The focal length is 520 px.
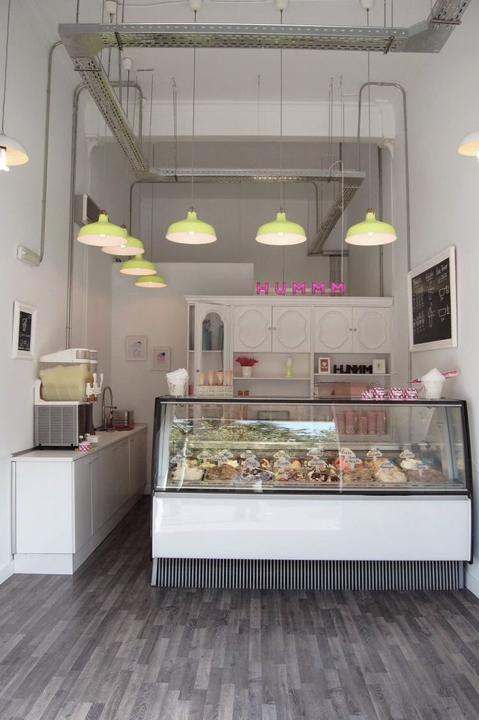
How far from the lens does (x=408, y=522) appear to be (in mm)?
3717

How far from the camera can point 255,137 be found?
5977 millimetres

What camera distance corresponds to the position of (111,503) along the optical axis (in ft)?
16.9

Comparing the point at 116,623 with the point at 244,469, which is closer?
the point at 116,623

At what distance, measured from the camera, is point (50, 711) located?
2375mm

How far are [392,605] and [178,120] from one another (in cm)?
535

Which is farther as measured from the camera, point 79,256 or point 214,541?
point 79,256

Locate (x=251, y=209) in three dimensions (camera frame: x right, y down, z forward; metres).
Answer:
(0.22, -2.69, 9.23)

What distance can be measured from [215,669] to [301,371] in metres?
4.65

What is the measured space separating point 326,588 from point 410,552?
0.66 meters

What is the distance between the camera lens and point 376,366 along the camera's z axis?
259 inches

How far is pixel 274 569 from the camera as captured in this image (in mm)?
3838

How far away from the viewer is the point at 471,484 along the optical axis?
3758 mm

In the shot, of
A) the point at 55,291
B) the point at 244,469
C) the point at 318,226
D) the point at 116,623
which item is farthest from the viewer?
the point at 318,226

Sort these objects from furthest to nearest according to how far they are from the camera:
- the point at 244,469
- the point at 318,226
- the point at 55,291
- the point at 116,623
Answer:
the point at 318,226, the point at 55,291, the point at 244,469, the point at 116,623

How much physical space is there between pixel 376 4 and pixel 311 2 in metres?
0.55

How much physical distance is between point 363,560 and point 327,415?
3.51ft

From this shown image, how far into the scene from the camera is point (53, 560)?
4.09 metres

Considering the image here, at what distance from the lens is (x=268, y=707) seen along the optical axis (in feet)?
7.97

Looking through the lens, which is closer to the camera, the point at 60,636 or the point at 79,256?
the point at 60,636

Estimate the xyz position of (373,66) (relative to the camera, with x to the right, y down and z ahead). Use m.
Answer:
(1.35, -2.96, 5.20)

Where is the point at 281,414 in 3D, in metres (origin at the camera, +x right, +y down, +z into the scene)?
(0.32, 0.41, 3.92)

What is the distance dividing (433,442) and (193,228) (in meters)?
2.48
